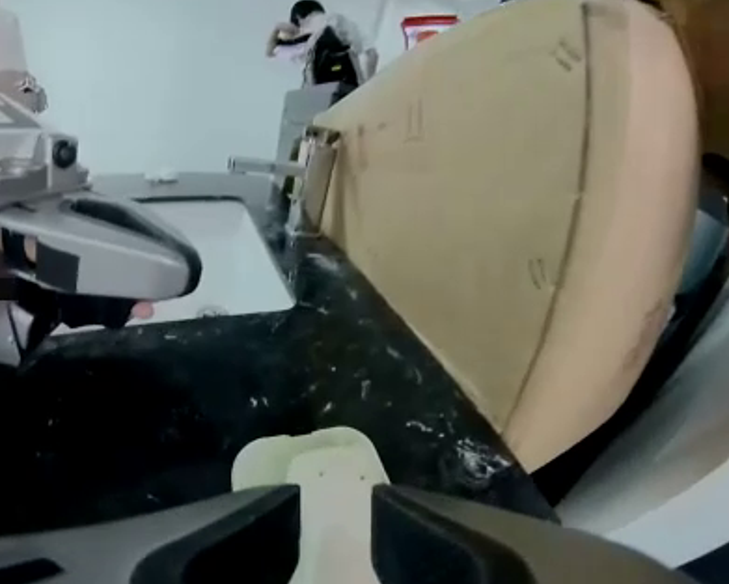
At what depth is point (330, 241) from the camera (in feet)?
1.536

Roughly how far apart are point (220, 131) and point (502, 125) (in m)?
1.558

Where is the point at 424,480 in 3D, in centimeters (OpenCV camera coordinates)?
(4.2, 12.2, 15.8)

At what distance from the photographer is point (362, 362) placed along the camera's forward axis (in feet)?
0.788

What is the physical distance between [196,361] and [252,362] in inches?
1.76

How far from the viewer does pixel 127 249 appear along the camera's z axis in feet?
0.328

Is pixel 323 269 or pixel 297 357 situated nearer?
pixel 297 357

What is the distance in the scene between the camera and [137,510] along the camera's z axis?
92 mm

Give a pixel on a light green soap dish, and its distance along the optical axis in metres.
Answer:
(267, 467), 0.137 metres

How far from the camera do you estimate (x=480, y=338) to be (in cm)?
21.7

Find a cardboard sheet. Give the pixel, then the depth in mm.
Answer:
(530,187), 156 mm

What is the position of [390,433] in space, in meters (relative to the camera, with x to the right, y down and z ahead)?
(0.020, 0.100, 0.184)

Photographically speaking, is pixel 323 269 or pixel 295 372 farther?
pixel 323 269

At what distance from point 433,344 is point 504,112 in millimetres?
201

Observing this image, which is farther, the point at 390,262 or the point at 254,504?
the point at 390,262

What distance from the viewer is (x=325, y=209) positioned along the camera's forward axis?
46.4cm

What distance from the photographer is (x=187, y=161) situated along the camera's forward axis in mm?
1277

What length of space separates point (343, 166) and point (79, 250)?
36.4 cm

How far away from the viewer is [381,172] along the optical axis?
1.016 feet
